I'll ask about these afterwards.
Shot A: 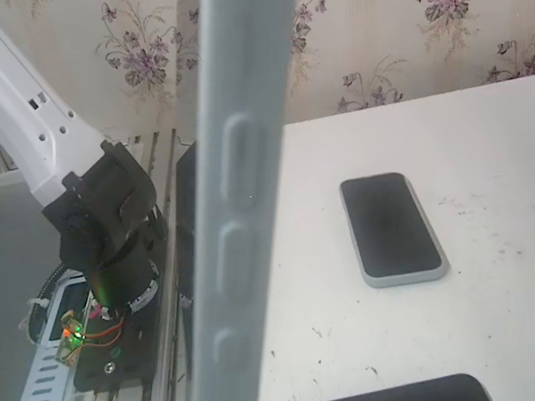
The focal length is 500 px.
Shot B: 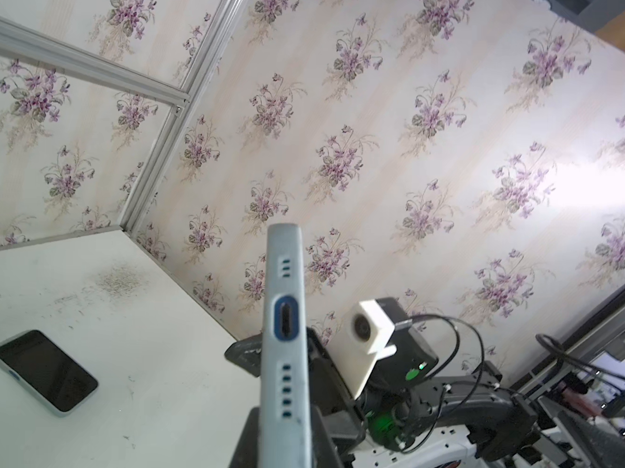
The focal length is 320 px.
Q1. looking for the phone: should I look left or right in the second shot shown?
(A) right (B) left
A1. B

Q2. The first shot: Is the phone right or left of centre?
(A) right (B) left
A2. A

